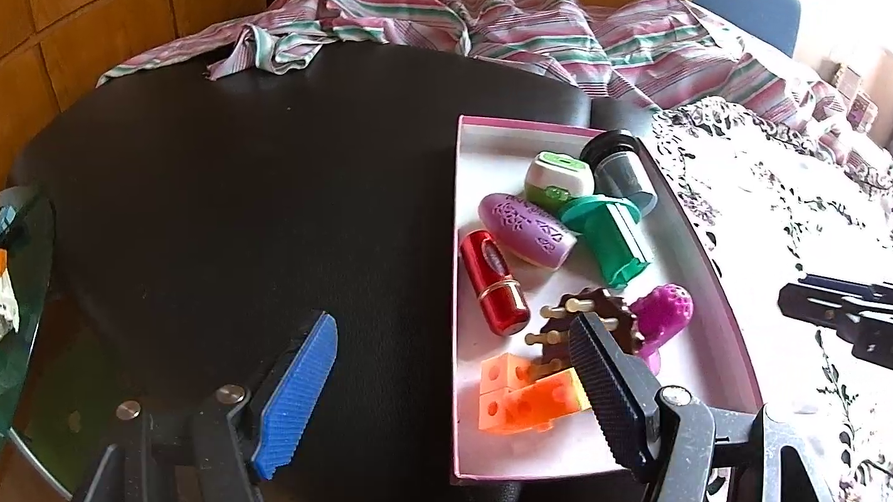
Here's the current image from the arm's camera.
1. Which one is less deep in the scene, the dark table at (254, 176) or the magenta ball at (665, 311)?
the magenta ball
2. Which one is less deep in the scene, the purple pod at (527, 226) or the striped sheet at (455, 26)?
the purple pod
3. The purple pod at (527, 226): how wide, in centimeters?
3.8 centimeters
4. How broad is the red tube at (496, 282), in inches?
0.9 inches
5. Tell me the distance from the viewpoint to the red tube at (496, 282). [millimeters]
225 millimeters
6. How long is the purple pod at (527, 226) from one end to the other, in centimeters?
7.3 centimeters
